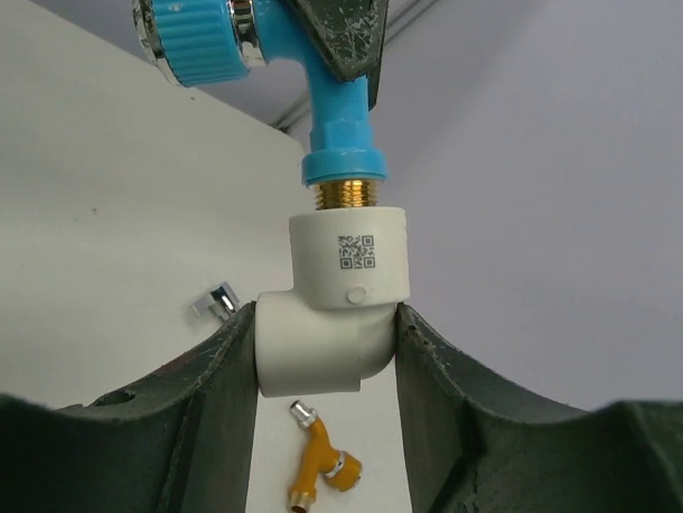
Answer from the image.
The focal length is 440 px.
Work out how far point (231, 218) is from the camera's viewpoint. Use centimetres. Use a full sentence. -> The z-distance from the camera to point (231, 218) is 60.6 cm.
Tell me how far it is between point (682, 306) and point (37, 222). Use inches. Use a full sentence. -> From point (682, 306) to point (37, 222) it is 29.1 in.
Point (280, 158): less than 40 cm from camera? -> No
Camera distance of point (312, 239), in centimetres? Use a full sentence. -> The z-distance from the camera to point (312, 239) is 12.8 cm.
